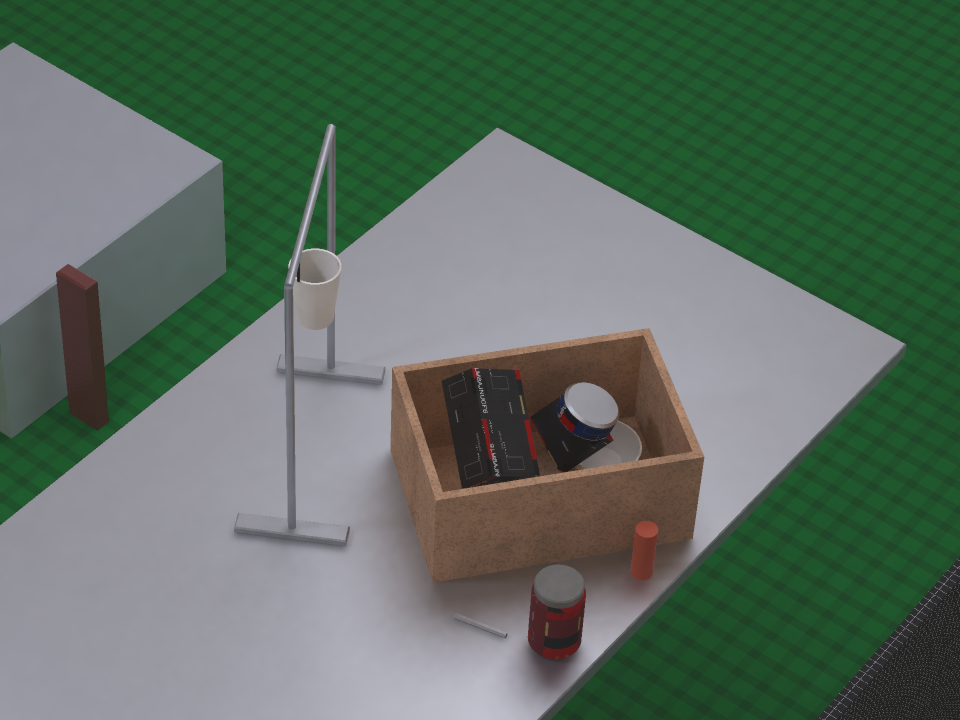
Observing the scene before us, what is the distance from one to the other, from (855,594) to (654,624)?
37.7cm

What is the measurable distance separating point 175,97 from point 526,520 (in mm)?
2348

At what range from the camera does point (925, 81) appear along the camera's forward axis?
594.2cm

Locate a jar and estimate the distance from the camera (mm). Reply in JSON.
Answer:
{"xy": [557, 612], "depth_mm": 3588}

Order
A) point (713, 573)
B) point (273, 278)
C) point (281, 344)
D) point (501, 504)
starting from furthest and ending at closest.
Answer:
1. point (273, 278)
2. point (713, 573)
3. point (281, 344)
4. point (501, 504)

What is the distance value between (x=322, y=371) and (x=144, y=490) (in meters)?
0.341

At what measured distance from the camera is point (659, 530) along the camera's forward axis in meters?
3.796

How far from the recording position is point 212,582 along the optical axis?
3.736 m

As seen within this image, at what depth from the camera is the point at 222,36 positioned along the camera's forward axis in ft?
19.543

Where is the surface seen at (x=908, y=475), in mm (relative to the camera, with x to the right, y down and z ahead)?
(809, 218, 5095)

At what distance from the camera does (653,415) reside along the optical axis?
3.886 m

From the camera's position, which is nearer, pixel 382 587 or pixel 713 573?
pixel 382 587

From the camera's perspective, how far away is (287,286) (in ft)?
11.394

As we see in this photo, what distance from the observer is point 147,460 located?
3894mm

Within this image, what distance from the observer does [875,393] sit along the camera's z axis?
206.56 inches

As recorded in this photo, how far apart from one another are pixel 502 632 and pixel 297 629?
28.0cm

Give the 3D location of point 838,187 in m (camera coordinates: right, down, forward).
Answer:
(0.754, -0.363, 5.677)

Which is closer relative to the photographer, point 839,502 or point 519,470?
point 519,470
